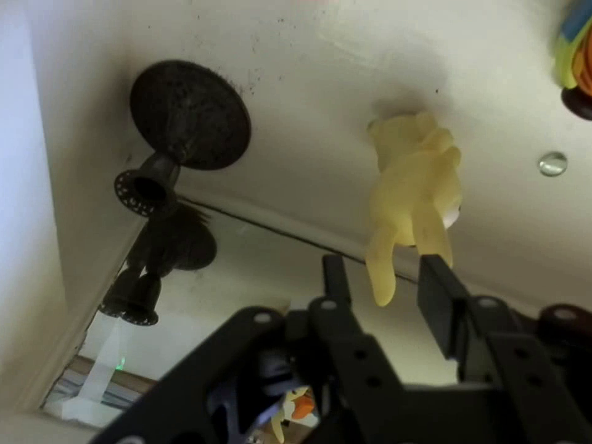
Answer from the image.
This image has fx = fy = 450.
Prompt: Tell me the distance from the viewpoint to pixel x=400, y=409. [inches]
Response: 3.1 inches.

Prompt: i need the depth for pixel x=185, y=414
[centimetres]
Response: 8.7 centimetres.

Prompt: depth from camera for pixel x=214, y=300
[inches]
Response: 21.5 inches.

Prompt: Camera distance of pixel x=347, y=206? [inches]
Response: 16.0 inches.

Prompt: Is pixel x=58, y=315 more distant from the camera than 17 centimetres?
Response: Yep.

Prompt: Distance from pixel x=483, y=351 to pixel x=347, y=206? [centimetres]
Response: 30.6 centimetres.

